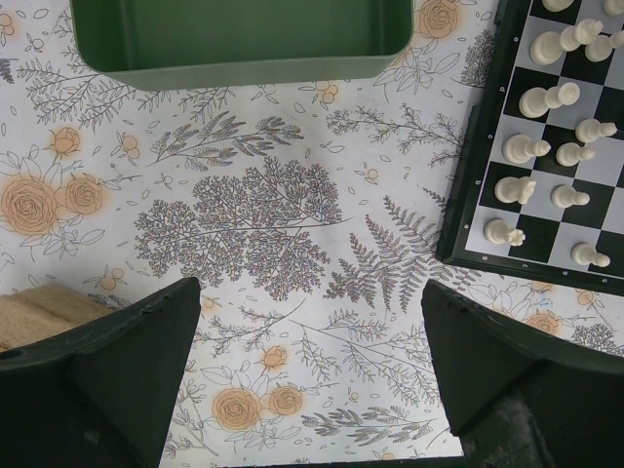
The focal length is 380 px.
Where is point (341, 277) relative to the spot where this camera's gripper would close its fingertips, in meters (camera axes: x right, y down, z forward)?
(0.024, 0.011, 0.143)

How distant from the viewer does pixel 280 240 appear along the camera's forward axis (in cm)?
28.5

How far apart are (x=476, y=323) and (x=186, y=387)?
27.0cm

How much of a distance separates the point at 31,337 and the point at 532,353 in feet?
0.926

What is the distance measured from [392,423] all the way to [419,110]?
25.1cm

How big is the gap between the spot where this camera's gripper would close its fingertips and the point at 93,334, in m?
0.079

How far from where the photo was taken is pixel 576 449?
0.065 meters

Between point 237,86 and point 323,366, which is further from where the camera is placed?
point 323,366

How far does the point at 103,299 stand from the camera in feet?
0.950

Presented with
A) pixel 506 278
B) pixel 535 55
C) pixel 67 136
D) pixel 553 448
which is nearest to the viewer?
pixel 553 448

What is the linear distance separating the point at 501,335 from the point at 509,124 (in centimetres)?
21.7

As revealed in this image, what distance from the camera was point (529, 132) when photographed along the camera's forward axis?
259 millimetres

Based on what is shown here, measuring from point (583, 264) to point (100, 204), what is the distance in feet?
1.173

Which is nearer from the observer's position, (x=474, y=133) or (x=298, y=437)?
(x=474, y=133)

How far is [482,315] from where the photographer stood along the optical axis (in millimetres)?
103

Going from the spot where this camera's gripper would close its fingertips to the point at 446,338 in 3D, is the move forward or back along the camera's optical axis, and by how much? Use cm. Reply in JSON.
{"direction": "back", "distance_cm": 2.8}

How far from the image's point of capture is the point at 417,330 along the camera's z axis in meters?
0.302

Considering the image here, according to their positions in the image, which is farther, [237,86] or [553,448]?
[237,86]

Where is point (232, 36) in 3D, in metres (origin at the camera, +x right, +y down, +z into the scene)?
(-0.055, -0.136, 0.256)

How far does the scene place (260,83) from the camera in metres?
0.261

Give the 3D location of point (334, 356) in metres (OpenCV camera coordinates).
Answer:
(0.017, 0.095, 0.304)

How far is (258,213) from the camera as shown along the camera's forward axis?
11.06 inches

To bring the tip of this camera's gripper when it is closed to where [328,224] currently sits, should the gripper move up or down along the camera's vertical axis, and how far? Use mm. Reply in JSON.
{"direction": "up", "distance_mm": 29}

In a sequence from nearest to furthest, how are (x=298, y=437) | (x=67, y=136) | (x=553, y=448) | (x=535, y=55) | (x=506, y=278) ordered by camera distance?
1. (x=553, y=448)
2. (x=535, y=55)
3. (x=67, y=136)
4. (x=506, y=278)
5. (x=298, y=437)

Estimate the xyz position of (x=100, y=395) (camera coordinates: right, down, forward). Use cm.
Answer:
(-4.6, 3.4, 8.1)

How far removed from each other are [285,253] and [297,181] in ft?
0.177

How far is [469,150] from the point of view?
0.263 m
